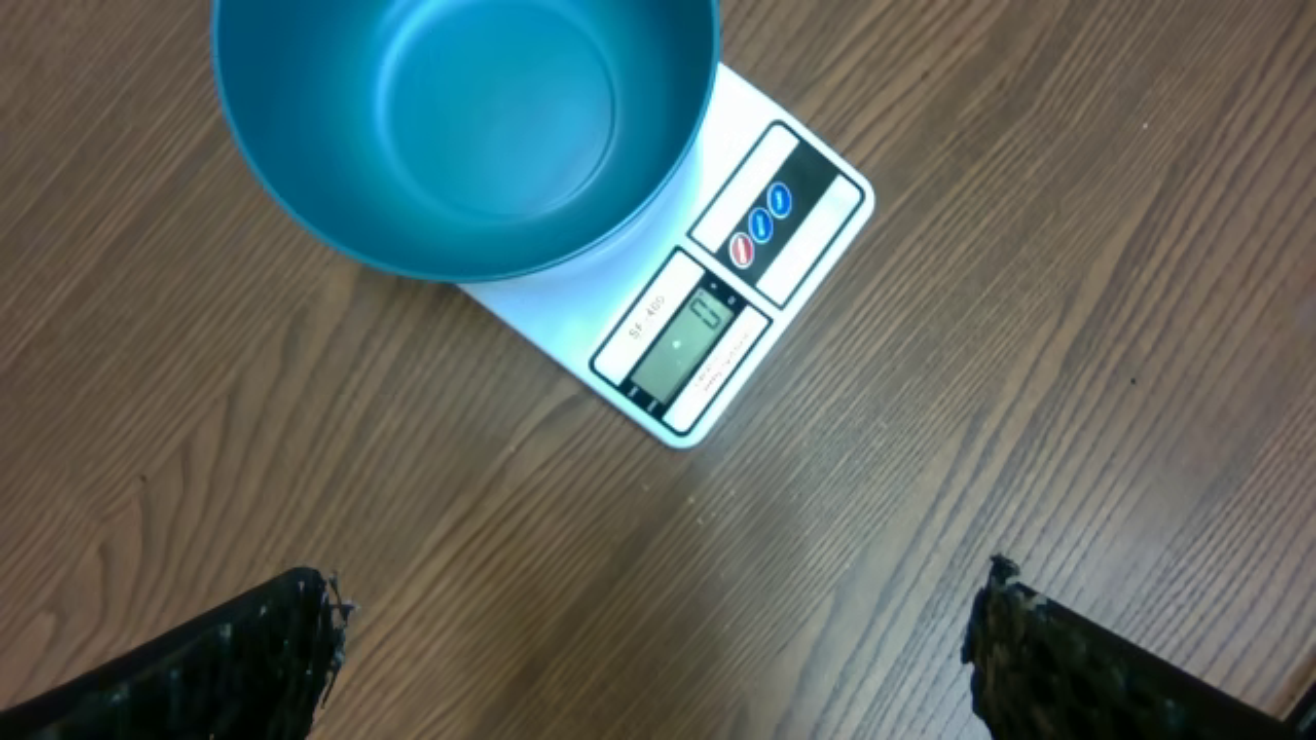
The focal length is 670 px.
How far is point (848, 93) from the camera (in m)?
0.323
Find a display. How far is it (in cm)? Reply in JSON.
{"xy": [702, 321], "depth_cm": 30.0}
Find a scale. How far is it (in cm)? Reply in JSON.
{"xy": [661, 315], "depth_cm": 29.8}
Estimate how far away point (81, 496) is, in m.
0.314
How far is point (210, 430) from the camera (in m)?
0.315
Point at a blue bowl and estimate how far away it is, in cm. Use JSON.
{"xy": [463, 130], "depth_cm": 28.1}
